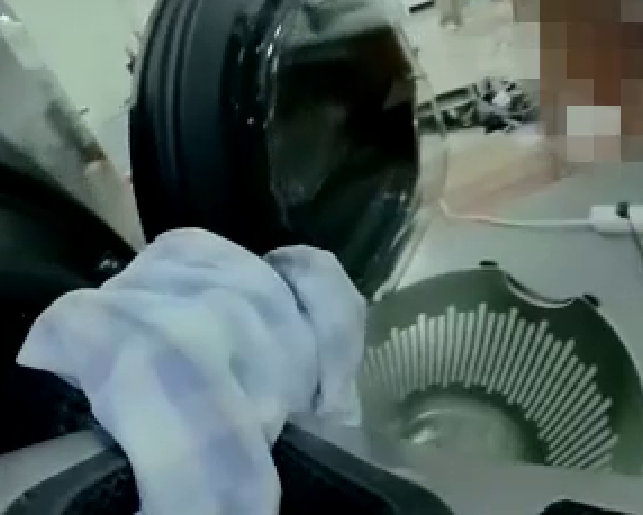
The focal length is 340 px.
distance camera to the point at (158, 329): 7.8cm
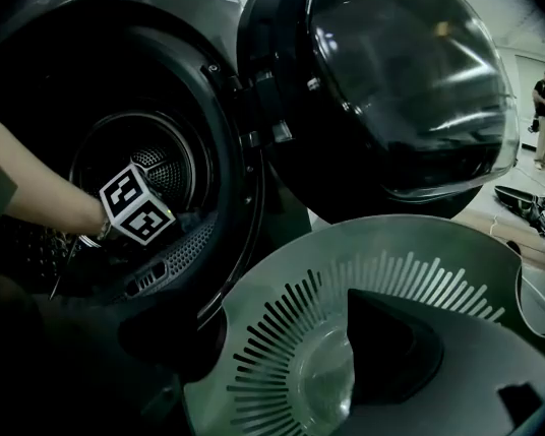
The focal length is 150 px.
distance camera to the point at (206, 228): 21.8cm
